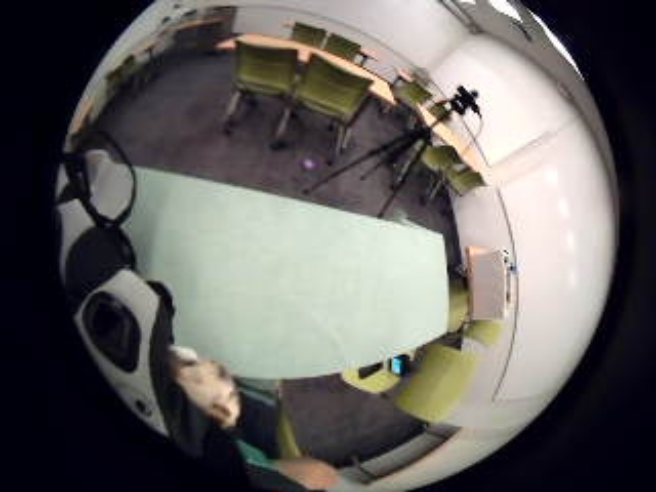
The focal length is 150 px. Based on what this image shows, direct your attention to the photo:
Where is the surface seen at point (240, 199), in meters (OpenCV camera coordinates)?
(-0.236, -0.095, 0.354)

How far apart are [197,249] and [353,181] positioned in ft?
4.84

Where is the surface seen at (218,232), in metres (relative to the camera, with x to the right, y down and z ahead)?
(-0.272, -0.010, 0.313)

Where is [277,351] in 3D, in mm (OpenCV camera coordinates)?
(-129, 268, 295)

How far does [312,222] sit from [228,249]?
22.5 centimetres

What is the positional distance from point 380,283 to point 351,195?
114.5 cm

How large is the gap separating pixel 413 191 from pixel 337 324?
2.08 metres

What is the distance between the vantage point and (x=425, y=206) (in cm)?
194.6

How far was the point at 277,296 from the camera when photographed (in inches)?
13.25

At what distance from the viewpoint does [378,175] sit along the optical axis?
170.1 centimetres

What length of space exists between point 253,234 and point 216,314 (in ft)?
0.68

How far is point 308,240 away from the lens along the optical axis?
40.4 cm

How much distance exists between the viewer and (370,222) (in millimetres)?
505

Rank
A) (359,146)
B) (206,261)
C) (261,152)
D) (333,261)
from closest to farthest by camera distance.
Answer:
(206,261) < (333,261) < (261,152) < (359,146)

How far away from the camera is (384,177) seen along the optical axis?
1.73 m

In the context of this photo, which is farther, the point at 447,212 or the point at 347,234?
the point at 447,212

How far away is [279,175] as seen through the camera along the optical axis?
122.6 cm

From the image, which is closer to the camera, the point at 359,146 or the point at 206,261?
the point at 206,261

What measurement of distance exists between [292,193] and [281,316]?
1.07m

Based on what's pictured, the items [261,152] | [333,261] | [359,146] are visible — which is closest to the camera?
[333,261]

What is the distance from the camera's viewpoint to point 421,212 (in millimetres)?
1872

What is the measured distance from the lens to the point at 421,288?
53.6cm

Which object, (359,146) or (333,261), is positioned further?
(359,146)
